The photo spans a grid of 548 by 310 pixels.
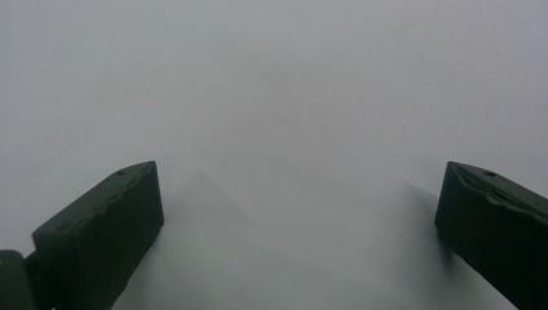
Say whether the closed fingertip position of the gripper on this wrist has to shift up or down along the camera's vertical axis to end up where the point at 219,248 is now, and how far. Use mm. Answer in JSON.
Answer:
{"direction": "down", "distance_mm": 24}

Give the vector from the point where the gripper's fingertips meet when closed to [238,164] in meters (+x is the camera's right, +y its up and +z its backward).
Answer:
(-0.022, 0.003, 0.008)

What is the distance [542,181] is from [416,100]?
53mm

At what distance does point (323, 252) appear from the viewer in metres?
0.09

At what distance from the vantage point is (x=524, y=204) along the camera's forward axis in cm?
6.1

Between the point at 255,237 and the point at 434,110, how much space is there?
8.9cm

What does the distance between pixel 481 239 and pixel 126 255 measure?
0.09 metres

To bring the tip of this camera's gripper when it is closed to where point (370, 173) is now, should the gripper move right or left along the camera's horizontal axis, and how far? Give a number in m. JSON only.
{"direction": "right", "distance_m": 0.027}

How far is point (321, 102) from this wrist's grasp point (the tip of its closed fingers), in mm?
30

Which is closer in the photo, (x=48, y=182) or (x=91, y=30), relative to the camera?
(x=48, y=182)

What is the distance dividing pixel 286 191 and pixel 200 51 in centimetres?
7.8

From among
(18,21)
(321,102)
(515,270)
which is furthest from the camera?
(18,21)

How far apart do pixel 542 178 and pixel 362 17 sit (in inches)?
4.04

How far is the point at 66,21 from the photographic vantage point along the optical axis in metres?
0.14

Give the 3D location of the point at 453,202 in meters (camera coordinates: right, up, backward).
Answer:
(0.049, -0.013, -0.076)

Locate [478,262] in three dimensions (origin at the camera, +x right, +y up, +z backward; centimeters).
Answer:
(5.1, -2.7, -7.0)

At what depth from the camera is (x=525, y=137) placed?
0.362 ft

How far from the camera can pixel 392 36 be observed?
13.5 cm

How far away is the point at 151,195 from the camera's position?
0.07 m

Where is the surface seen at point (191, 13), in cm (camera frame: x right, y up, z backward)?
(-4.1, 7.1, -14.2)

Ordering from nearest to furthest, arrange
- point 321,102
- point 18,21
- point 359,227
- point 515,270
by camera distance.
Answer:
point 515,270 < point 359,227 < point 321,102 < point 18,21

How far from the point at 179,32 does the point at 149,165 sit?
8.7 cm

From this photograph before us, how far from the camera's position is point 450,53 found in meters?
0.13

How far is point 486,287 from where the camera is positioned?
0.09 m

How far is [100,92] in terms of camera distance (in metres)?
0.12

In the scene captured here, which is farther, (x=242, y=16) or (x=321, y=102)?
(x=242, y=16)

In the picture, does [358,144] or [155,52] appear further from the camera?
[155,52]
